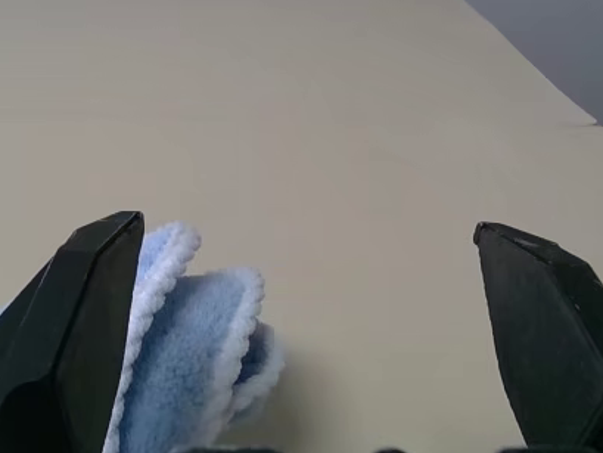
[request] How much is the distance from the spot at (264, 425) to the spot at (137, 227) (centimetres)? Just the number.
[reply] 12.7
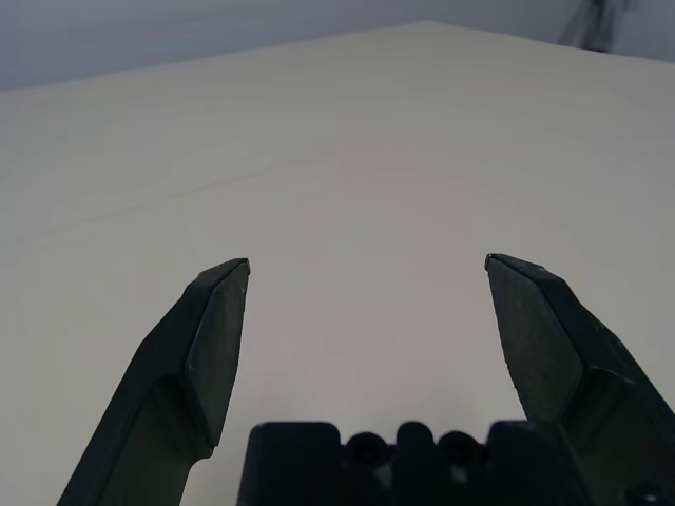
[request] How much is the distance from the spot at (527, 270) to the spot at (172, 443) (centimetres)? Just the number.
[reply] 9.0
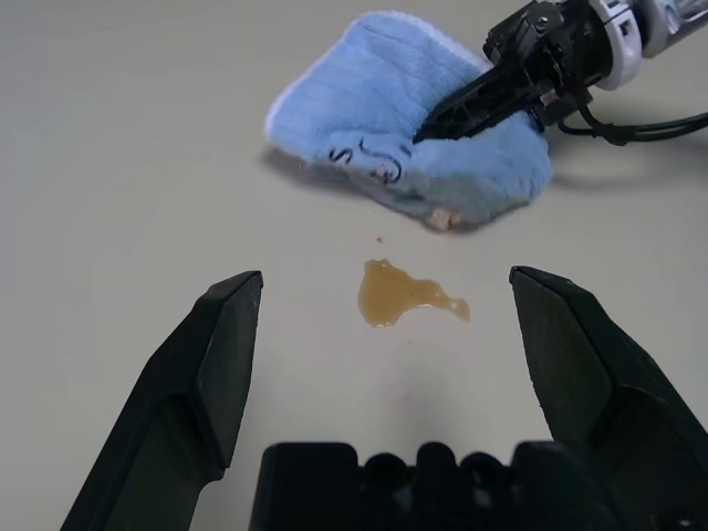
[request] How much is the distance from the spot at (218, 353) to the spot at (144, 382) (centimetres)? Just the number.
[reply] 1.6
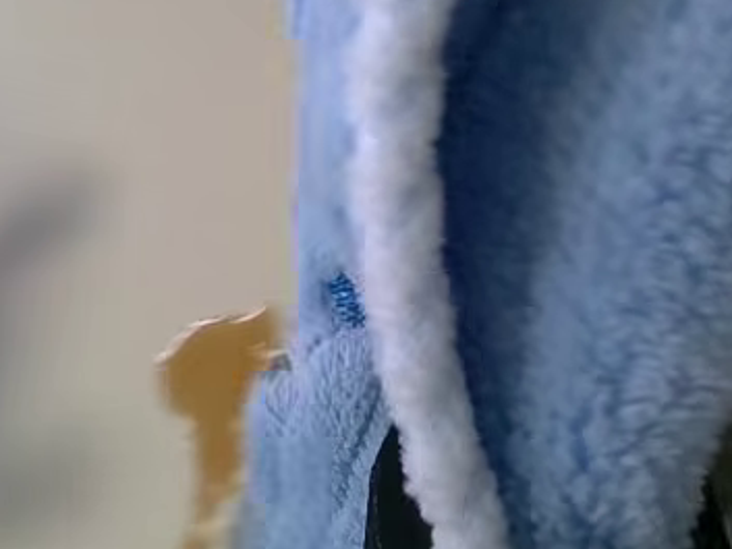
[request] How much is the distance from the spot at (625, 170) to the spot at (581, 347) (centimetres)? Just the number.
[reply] 1.9
